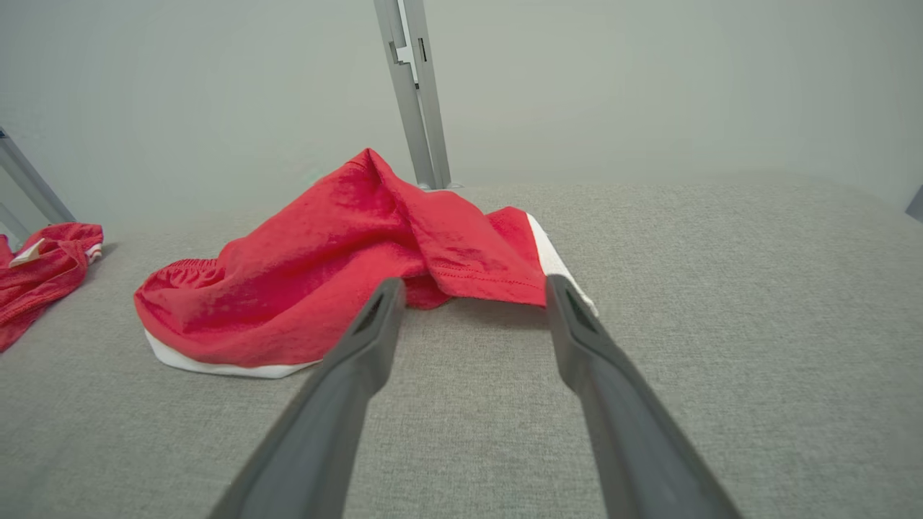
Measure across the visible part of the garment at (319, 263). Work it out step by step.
Real size ≈ 29.5 cm
Opposite edges: (138, 313), (519, 209)
Apparent size = √((519 - 138)² + (313 - 209)²) = 395 px
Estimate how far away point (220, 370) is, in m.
0.233
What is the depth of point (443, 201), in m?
0.244
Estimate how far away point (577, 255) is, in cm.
28.6
